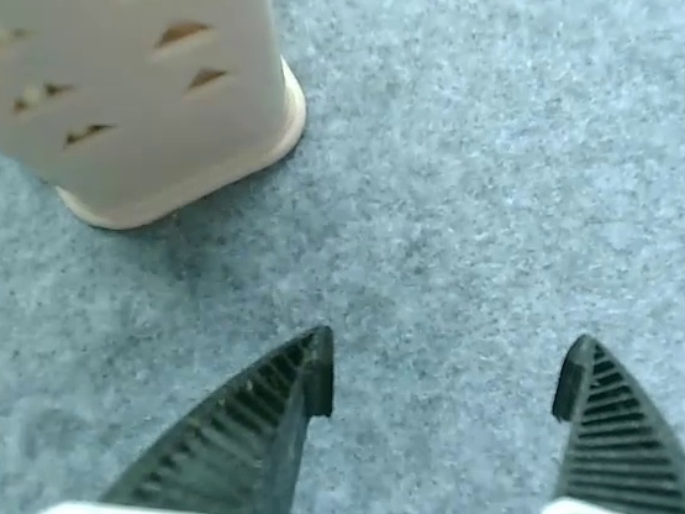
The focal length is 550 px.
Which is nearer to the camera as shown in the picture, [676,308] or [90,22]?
[90,22]

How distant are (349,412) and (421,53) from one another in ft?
0.348

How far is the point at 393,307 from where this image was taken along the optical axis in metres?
0.151

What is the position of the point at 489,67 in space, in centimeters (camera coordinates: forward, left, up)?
(16.5, -4.4, 5.7)

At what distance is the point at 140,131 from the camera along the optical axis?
0.130 m

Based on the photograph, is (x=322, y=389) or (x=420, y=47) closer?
(x=322, y=389)

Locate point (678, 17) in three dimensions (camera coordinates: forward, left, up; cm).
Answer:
(16.8, -10.5, 7.5)

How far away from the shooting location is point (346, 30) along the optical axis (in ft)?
0.553

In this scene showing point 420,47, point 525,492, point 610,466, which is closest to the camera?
point 610,466

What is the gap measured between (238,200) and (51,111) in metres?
0.056

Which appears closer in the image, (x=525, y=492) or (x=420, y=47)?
(x=525, y=492)

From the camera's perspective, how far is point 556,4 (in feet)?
0.555

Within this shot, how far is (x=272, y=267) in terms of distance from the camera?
154mm

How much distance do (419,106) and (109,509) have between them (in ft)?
0.418

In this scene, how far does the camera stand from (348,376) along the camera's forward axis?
5.84 inches

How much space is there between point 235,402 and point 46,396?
7.4 centimetres

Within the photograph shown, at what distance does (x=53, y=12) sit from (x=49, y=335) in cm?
9.1

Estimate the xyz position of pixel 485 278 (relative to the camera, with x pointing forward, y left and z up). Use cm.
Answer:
(15.2, -4.0, -0.6)

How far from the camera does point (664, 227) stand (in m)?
0.154

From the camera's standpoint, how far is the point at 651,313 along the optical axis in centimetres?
14.9

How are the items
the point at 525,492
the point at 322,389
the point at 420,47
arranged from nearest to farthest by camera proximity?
the point at 322,389
the point at 525,492
the point at 420,47

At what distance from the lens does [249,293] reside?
0.153 meters
